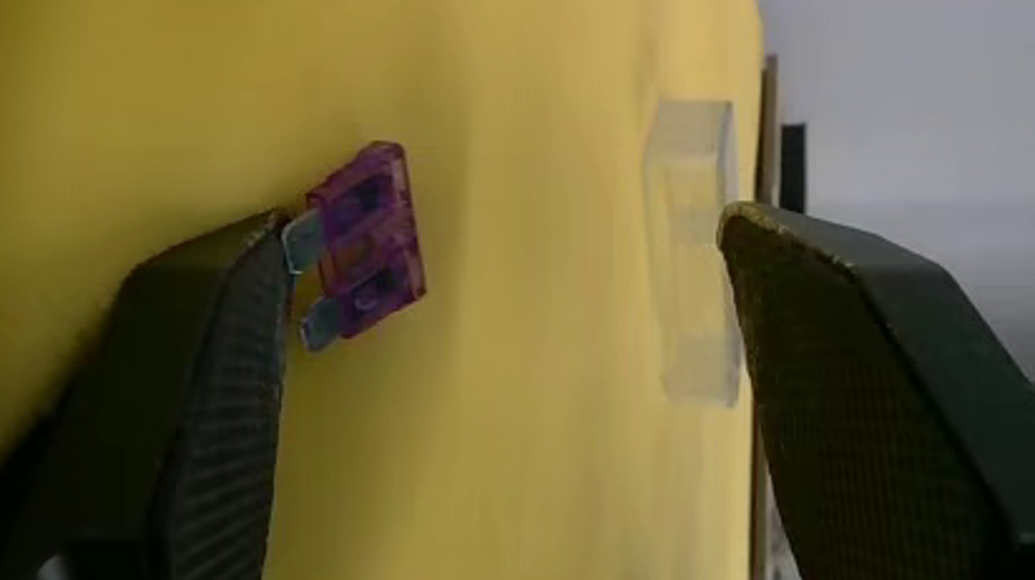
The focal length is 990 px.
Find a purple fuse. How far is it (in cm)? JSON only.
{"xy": [352, 232], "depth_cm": 10.0}
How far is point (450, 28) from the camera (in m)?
0.143
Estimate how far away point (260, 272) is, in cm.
8.0
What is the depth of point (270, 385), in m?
0.082
